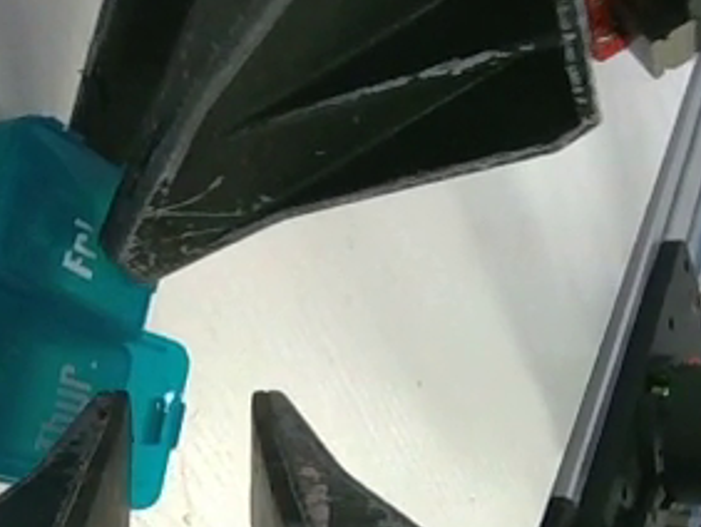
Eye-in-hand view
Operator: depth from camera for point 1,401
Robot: About 14.2 centimetres
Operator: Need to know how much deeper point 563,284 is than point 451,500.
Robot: About 8.6 centimetres
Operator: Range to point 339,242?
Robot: About 26.6 centimetres
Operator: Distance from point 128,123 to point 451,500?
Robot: About 19.5 centimetres
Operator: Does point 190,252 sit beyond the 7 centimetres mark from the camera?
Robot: Yes
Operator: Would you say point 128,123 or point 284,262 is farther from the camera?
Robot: Point 284,262
